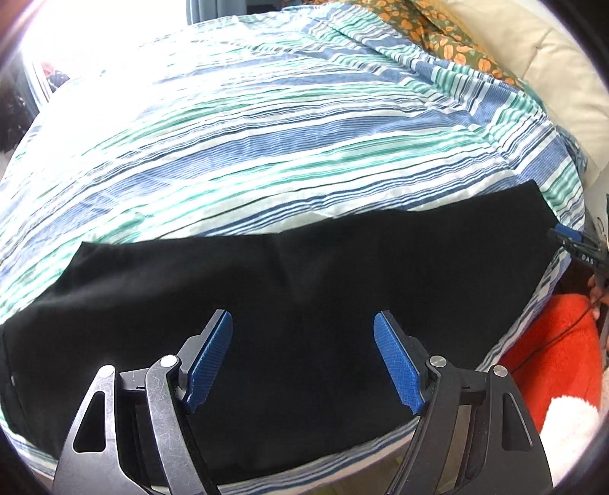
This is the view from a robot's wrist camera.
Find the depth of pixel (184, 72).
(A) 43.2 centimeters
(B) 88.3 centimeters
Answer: A
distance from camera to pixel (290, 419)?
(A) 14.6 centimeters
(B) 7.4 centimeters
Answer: A
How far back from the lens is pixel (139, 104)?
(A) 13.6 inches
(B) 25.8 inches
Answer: A
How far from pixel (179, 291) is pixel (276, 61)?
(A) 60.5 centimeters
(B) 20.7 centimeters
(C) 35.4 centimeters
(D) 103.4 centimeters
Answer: A
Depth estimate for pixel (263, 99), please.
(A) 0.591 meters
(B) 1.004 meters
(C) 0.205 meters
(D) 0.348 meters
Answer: D
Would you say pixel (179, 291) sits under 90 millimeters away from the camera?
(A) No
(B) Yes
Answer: A
